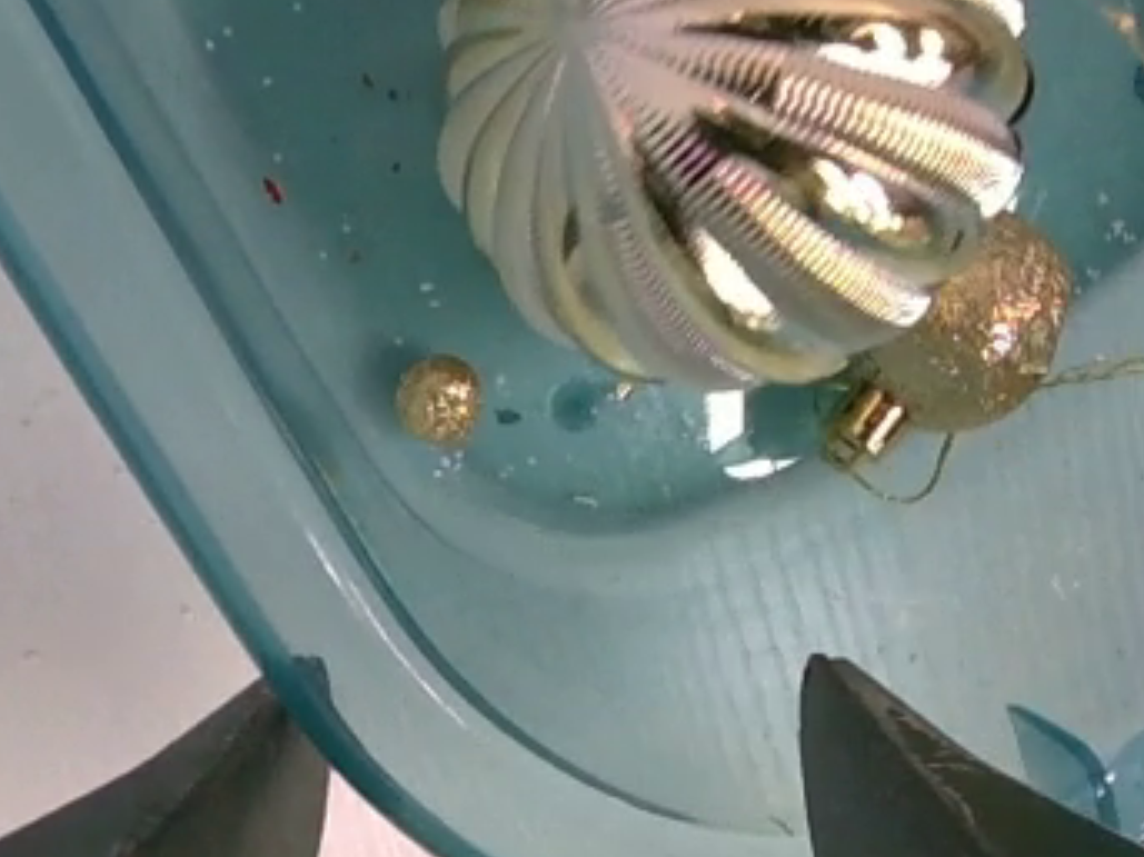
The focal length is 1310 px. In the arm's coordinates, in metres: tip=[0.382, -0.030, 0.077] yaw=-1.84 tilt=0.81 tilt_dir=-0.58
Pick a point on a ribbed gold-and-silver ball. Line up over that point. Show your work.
Ribbed gold-and-silver ball: pixel (735, 68)
Spot straight below the gripper: (440, 594)
Offset right in the image ≈ 0.020 m
Offset up in the image ≈ 0.069 m
Image right, in the arm's axes = (cos(yaw), sin(yaw)) = (cos(-1.84), sin(-1.84)) = (-0.266, -0.964)
Image up, in the arm's axes = (-sin(yaw), cos(yaw)) = (0.964, -0.266)
Move = offset right * image right + offset up * image up = 0.020 * (-0.266, -0.964) + 0.069 * (0.964, -0.266) = (0.061, -0.038) m
Goal = tip + move = (0.382, -0.030) + (0.061, -0.038) = (0.443, -0.068) m
Length of the move = sqrt(0.061^2 + (-0.038)^2) = 0.072 m
Lined up already (within 0.02 m)? 0.072 >= 0.02, so no
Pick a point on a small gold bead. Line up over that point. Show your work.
Small gold bead: pixel (438, 398)
Spot straight below the gripper: (440, 594)
Offset right in the image ≈ -0.001 m
Offset up in the image ≈ 0.032 m
Image right, in the arm's axes = (cos(yaw), sin(yaw)) = (cos(-1.84), sin(-1.84)) = (-0.266, -0.964)
Image up, in the arm's axes = (-sin(yaw), cos(yaw)) = (0.964, -0.266)
Move = offset right * image right + offset up * image up = -0.001 * (-0.266, -0.964) + 0.032 * (0.964, -0.266) = (0.031, -0.008) m
Goal = tip + move = (0.382, -0.030) + (0.031, -0.008) = (0.413, -0.038) m
Length of the move = sqrt(0.031^2 + (-0.008)^2) = 0.032 m
Lined up already (within 0.02 m)? 0.032 >= 0.02, so no
